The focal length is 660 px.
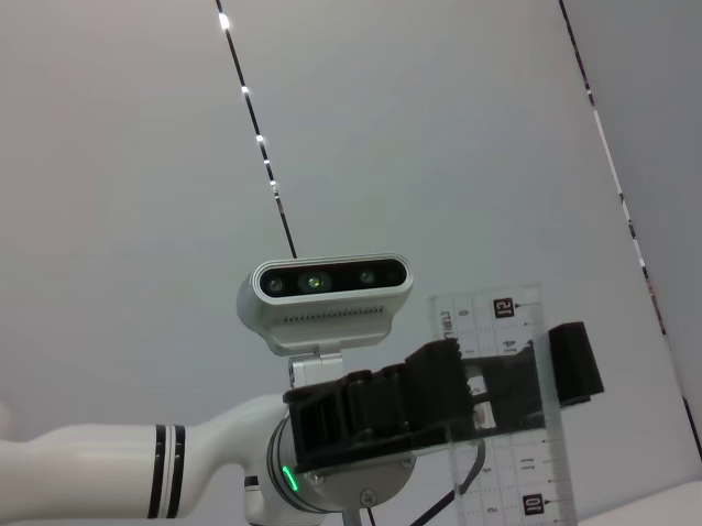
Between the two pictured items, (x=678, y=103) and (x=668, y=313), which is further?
(x=668, y=313)

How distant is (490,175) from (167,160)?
38.4 cm

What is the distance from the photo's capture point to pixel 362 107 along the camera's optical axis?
806 millimetres

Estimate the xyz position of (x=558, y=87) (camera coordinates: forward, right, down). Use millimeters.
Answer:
(820, 254, -215)

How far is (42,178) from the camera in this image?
2.520 feet

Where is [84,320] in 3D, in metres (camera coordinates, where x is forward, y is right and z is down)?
(0.764, -0.302, 0.065)

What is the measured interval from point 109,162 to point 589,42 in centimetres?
57.5

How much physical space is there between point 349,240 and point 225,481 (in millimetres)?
315

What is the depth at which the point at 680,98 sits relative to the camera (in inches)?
25.70

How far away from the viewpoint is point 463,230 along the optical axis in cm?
80.7

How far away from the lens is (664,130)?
27.31 inches

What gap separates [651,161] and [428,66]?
279 millimetres

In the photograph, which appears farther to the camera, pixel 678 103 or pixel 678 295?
pixel 678 295

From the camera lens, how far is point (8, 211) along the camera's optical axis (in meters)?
0.764

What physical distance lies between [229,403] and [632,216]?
20.76 inches

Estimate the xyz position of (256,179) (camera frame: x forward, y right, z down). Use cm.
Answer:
(78.9, -11.1, -9.8)

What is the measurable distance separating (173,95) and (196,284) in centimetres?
22.3

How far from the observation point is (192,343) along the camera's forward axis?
77.2 centimetres

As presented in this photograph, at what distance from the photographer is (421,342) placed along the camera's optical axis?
79.9 cm

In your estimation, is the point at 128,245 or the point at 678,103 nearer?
the point at 678,103

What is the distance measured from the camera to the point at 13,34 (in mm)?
771
